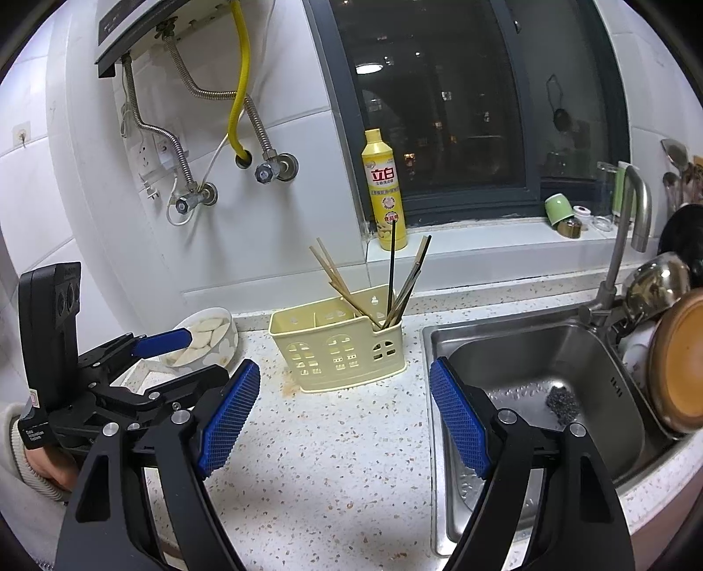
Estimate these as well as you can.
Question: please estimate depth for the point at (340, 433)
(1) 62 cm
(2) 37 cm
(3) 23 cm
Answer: (2) 37 cm

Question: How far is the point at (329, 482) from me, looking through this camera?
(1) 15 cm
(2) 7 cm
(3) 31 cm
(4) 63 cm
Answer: (3) 31 cm

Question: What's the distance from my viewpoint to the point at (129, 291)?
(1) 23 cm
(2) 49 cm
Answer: (2) 49 cm

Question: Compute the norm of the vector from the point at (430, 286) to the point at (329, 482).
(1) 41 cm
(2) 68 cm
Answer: (1) 41 cm

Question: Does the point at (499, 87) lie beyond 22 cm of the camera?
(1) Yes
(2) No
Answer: (1) Yes

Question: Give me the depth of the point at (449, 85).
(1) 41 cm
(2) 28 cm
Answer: (1) 41 cm

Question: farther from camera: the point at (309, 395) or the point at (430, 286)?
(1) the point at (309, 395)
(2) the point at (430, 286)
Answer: (2) the point at (430, 286)

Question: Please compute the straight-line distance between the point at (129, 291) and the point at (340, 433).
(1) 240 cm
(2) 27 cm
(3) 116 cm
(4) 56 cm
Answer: (4) 56 cm

